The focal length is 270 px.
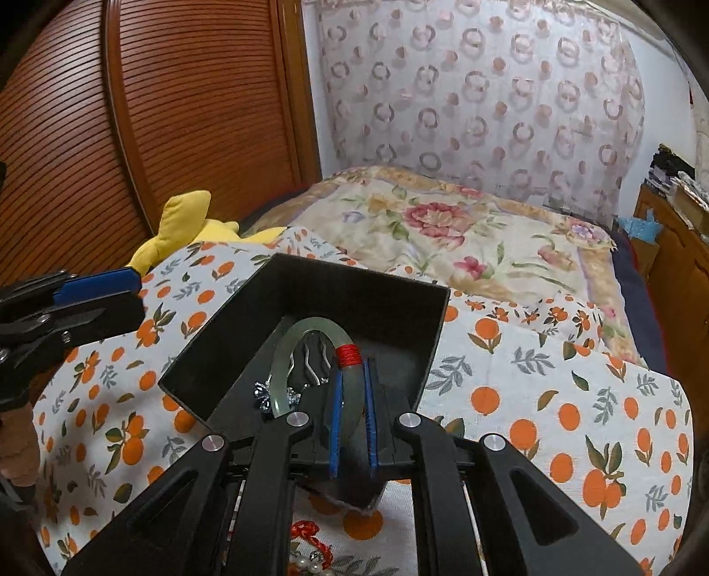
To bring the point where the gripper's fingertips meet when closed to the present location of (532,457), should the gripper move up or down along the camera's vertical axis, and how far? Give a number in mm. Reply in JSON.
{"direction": "down", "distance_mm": 61}

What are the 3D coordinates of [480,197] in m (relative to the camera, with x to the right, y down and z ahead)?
(0.542, -0.432, 1.019)

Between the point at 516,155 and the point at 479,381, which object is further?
the point at 516,155

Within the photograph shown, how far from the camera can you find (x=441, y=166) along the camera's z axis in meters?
1.682

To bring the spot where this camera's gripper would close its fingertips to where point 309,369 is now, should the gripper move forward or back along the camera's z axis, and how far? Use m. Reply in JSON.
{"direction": "forward", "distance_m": 0.043}

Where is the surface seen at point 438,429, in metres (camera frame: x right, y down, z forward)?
(0.026, 0.039, 0.073)

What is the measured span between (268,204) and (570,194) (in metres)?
1.842

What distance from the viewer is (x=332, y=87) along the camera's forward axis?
62.62 inches

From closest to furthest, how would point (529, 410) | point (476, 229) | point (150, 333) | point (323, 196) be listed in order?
point (529, 410) → point (150, 333) → point (476, 229) → point (323, 196)

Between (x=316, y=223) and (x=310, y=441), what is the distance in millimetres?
837

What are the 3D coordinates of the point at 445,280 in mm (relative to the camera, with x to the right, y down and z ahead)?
(227, -47, 648)

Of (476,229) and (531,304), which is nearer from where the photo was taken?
(531,304)

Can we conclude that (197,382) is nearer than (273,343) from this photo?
Yes

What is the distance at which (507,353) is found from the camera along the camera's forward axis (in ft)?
0.588

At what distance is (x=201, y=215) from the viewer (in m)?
0.497

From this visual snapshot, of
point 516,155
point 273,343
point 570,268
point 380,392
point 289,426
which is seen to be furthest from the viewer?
point 516,155

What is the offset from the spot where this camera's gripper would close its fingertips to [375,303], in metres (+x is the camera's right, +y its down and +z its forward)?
(0.014, -0.034, 0.050)

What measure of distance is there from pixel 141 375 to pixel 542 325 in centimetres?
61.0

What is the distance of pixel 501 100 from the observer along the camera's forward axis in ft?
3.845

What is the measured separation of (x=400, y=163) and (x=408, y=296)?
195.2cm

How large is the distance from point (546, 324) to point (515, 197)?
155.0 cm

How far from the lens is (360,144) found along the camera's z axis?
72.78 inches

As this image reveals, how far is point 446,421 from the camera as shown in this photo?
0.150 m

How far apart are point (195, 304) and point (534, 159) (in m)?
1.932

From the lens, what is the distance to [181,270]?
30.5 centimetres

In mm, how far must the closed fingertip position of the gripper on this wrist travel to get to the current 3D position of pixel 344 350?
18

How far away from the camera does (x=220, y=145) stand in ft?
2.454
